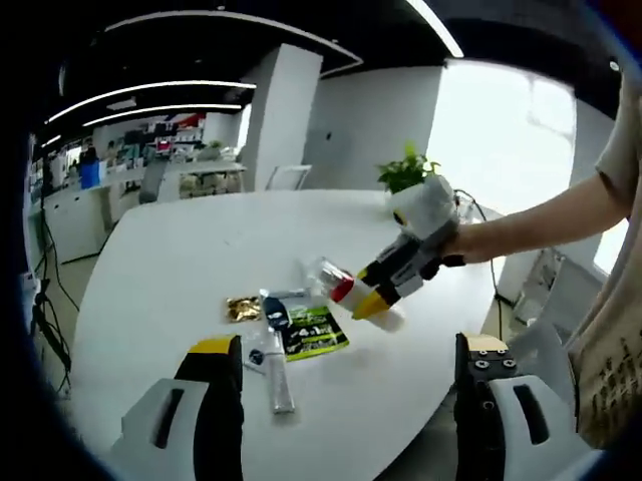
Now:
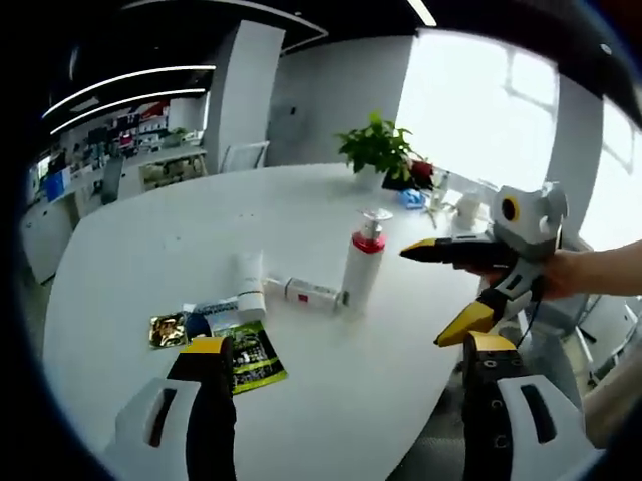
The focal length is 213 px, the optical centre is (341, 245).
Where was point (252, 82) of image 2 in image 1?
[291, 105]
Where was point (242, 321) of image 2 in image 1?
[312, 305]
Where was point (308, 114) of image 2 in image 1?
[344, 141]
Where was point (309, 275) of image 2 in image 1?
hidden
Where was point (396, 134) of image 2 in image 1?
[429, 168]
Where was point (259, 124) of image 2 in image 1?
[297, 147]
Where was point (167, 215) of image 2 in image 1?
[225, 220]
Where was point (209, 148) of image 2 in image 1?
[248, 165]
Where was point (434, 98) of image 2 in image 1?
[462, 129]
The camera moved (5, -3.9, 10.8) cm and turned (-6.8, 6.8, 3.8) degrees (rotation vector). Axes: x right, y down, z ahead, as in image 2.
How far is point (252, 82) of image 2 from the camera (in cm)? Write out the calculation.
Same point in image 1: (291, 105)
Lens distortion: too large to triangulate
Depth by eye ≈ 185.5 cm
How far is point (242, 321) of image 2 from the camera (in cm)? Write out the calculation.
Same point in image 1: (312, 305)
Lens distortion: too large to triangulate
Depth by eye ≈ 27.0 cm
